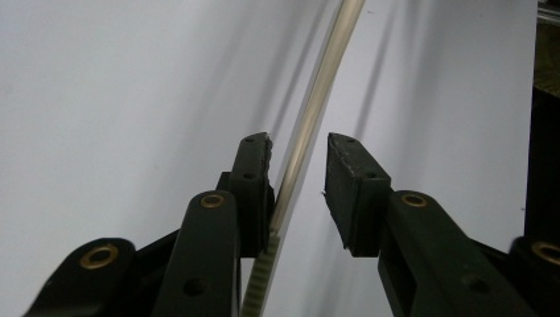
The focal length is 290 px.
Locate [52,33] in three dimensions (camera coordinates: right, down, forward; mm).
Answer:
(-175, -96, 219)

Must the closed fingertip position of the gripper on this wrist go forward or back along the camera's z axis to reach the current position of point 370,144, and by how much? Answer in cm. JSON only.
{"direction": "forward", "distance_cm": 7.4}

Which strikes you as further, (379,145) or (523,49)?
(523,49)

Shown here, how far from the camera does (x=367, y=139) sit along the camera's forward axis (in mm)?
187

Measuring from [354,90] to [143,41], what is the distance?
161mm

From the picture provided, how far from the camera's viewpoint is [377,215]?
0.080 m

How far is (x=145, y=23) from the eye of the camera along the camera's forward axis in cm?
22.0

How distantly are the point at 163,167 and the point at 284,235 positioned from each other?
8.8 centimetres

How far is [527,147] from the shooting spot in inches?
7.22

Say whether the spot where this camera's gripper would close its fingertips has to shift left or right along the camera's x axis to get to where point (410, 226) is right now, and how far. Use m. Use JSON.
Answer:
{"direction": "right", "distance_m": 0.020}

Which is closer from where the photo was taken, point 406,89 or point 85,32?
point 406,89

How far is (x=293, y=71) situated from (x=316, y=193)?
88mm

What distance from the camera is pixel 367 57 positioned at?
0.677 ft

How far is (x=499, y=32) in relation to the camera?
21.2 centimetres

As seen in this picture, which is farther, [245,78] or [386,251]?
[245,78]

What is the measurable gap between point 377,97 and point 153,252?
173mm

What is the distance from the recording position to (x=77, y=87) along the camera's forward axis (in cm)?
20.3

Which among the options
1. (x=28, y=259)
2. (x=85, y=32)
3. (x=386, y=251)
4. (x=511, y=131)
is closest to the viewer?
(x=386, y=251)

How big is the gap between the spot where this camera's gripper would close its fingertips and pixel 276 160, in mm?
72

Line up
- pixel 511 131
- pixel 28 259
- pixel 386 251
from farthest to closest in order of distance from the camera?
pixel 511 131 → pixel 28 259 → pixel 386 251

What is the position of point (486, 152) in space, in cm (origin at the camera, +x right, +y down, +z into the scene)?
(13.3, -0.4, 18.3)

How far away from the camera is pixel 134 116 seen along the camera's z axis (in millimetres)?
195

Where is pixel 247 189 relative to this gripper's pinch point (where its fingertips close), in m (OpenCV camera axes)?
(-0.019, 0.007, -0.032)

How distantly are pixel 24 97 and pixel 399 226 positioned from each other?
0.838ft

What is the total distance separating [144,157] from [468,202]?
204 mm

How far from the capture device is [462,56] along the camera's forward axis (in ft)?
0.675

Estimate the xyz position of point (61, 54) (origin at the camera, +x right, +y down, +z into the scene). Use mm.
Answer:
(-163, -78, 212)
